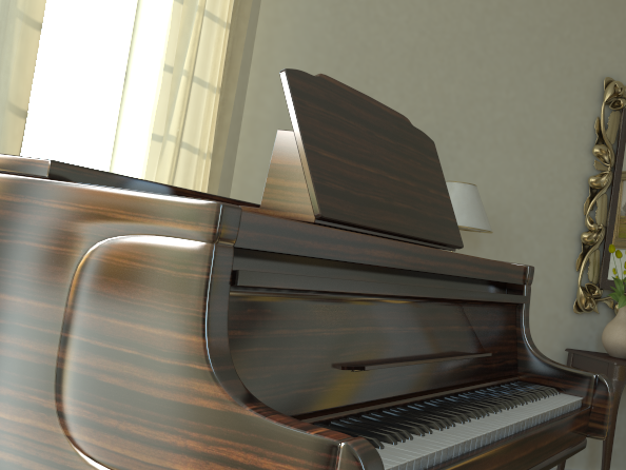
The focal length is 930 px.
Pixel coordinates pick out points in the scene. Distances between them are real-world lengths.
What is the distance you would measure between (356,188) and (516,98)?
3.67 meters

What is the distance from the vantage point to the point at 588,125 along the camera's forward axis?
5264 mm

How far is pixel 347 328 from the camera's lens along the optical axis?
60.1 inches

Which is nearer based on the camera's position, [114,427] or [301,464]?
[301,464]

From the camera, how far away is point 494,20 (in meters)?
5.07

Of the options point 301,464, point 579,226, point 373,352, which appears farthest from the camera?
point 579,226

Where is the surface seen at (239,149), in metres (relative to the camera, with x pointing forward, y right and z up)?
(4.69, -0.37, 0.43)

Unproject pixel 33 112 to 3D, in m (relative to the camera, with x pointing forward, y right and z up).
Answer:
(3.91, -1.15, 0.51)

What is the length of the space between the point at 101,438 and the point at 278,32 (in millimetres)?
3763

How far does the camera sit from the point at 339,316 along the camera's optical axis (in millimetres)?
1506

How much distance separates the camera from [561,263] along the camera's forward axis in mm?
5238

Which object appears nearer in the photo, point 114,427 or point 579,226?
point 114,427

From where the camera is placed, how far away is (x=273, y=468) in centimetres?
108

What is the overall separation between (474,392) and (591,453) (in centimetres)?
364

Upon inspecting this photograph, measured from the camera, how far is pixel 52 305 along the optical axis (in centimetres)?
125

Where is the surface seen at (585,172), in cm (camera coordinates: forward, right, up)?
(527, 156, 36)

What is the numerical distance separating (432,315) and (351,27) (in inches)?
126

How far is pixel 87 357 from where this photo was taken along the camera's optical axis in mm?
1215

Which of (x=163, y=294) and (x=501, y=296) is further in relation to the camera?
(x=501, y=296)

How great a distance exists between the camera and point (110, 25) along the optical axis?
4.23 m

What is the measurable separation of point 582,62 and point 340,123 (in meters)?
3.92

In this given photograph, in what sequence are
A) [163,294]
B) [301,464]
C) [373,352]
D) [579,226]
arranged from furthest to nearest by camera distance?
[579,226] → [373,352] → [163,294] → [301,464]

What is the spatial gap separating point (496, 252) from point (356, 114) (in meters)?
3.47
